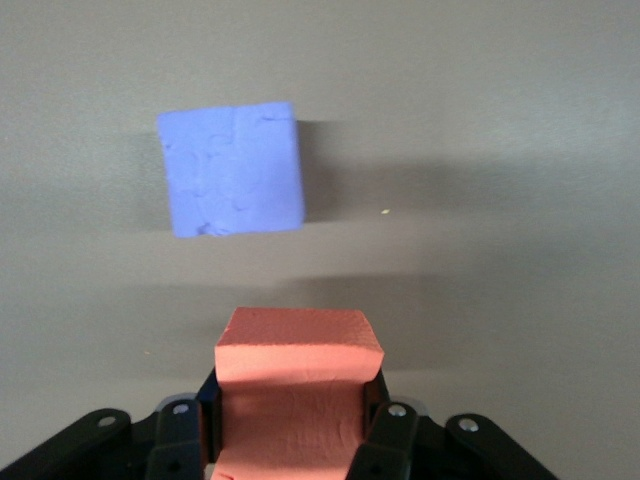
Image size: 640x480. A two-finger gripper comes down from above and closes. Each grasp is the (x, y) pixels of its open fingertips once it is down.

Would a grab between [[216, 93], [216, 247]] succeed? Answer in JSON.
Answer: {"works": true}

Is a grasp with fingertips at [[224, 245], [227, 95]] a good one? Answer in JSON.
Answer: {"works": true}

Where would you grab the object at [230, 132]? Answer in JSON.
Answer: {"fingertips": [[240, 87], [253, 249]]}

